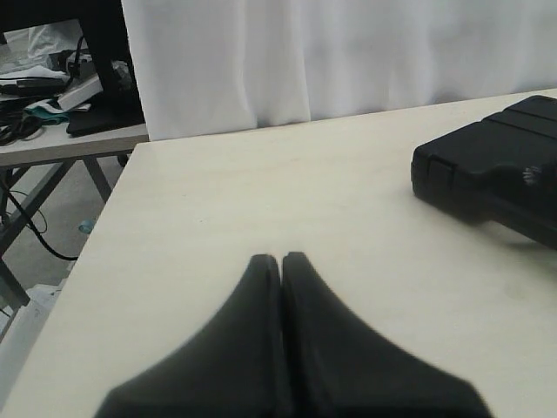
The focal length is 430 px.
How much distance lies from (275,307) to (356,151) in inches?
19.63

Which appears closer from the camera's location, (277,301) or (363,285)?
(277,301)

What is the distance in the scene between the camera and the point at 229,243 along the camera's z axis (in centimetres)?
44.4

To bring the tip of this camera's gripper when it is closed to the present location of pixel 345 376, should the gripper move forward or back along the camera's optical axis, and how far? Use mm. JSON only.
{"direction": "back", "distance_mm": 61}

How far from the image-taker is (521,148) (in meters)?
0.416

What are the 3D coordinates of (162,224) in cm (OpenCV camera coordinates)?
(-13.0, 4.0, 48.9)

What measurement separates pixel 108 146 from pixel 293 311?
28.63 inches

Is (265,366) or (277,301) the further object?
(277,301)

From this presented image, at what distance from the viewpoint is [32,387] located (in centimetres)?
32.6

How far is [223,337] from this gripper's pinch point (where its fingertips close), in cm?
4.7

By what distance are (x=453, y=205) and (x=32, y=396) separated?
0.394 meters

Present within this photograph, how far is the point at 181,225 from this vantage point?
0.481m

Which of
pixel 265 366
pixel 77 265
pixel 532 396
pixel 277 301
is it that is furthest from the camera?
pixel 77 265

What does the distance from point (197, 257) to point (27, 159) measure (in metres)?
0.493

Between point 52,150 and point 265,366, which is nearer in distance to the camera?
point 265,366

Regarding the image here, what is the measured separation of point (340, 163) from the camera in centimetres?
55.7

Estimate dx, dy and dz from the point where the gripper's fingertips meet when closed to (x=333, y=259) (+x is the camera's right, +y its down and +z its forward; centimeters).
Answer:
(5.2, 3.4, 28.5)

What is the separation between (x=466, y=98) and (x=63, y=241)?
1.677 m

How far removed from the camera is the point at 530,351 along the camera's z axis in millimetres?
301

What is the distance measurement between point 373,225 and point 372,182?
0.271ft

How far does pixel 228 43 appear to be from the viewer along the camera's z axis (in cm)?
60.5

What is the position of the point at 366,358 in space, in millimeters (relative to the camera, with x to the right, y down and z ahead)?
(14, 26, 65)

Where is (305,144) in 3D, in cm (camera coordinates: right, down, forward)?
(4.0, -6.4, 61.3)

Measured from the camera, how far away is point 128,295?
15.67 inches

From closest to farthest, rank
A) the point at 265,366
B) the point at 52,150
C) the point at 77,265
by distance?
the point at 265,366, the point at 77,265, the point at 52,150

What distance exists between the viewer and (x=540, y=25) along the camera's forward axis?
0.637 metres

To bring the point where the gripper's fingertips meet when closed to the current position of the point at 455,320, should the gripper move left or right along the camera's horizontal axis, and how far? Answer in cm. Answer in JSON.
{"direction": "right", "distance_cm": 13.5}
